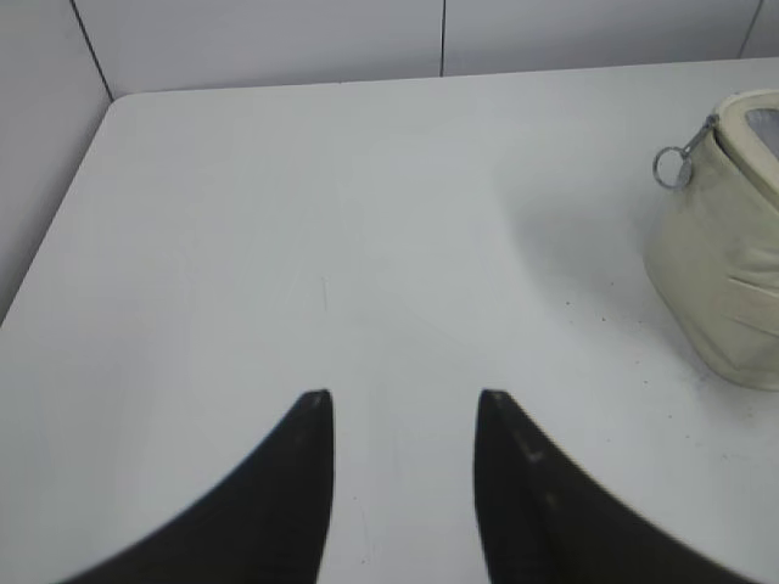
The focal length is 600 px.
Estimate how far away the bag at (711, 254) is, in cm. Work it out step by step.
True size ≈ 17.3 cm
Edges: (711, 113), (711, 369)
Apparent size = 369 − 113 = 256 px
Depth = focal length × true size / apparent size = 600 × 17.3 / 256 = 40.5 cm
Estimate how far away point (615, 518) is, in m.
0.07
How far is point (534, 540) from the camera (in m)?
0.08
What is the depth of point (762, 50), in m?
0.75
